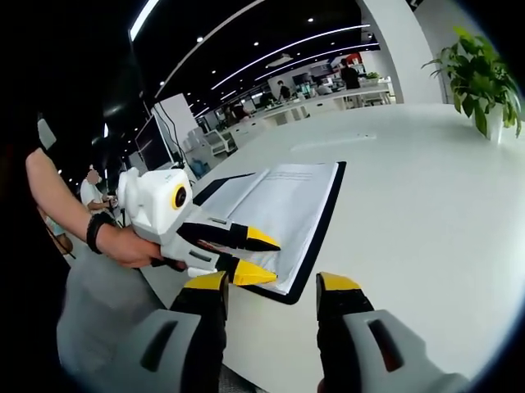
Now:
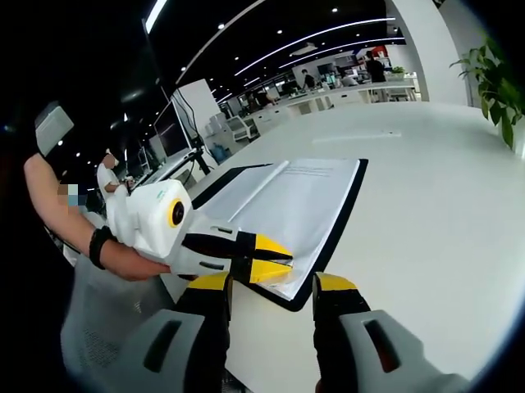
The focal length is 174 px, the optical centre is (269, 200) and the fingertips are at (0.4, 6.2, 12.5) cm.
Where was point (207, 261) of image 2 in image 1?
[196, 252]
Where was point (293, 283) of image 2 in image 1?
[286, 277]
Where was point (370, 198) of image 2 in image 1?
[351, 197]
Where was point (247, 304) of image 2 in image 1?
[243, 304]
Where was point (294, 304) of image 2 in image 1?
[289, 297]
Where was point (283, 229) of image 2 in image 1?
[270, 230]
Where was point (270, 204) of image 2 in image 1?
[255, 209]
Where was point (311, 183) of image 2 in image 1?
[293, 187]
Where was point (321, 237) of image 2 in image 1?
[306, 236]
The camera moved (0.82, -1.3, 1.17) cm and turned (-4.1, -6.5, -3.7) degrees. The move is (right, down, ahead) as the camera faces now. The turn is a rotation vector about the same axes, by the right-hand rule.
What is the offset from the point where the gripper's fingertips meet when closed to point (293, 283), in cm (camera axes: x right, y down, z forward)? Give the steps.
Match in image 1: (286, 277)
Lens distortion: too large to triangulate
Depth by eye ≈ 16.9 cm
Right of the camera ≈ 2.5 cm
Down from the camera ≈ 8.9 cm
Offset = (right, down, depth) − fingertips = (2.5, 8.9, 16.9) − (0.4, 6.2, 12.5) = (2.1, 2.7, 4.4) cm
Between the fingers? no
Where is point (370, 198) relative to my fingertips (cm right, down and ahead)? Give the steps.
Match in image 1: (351, 197)
Lens distortion: too large to triangulate
Depth by eye ≈ 22.9 cm
Right of the camera ≈ 15.1 cm
Down from the camera ≈ -0.3 cm
Offset = (right, down, depth) − fingertips = (15.1, -0.3, 22.9) − (0.4, 6.2, 12.5) = (14.7, -6.5, 10.4) cm
Between the fingers? no
